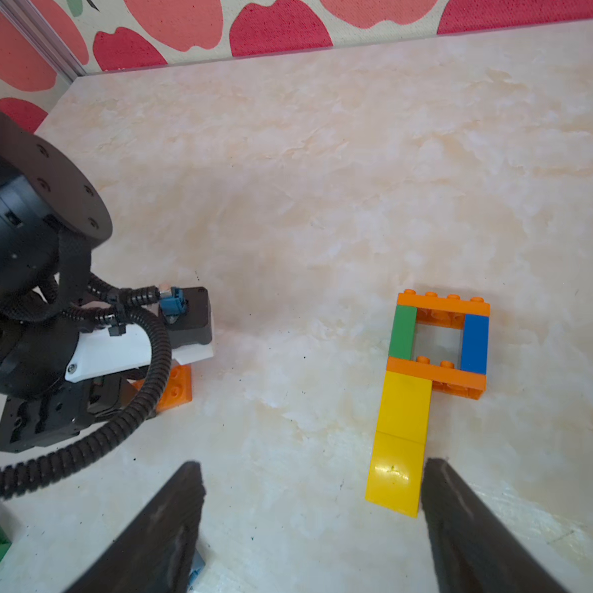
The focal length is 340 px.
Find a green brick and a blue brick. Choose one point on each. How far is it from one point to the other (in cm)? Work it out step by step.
Green brick: pixel (403, 333), depth: about 25.0 cm
Blue brick: pixel (476, 344), depth: about 23.2 cm
Offset across the image: about 4.5 cm
Depth offset = 25.0 - 23.2 = 1.8 cm
Straight-line distance = sqrt(offset across the image^2 + depth offset^2) = sqrt(4.5^2 + 1.8^2) = 4.8 cm
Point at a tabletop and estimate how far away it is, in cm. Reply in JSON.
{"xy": [554, 207], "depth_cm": 29.2}
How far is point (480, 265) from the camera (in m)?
0.288
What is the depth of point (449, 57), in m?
0.411
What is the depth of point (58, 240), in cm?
14.3
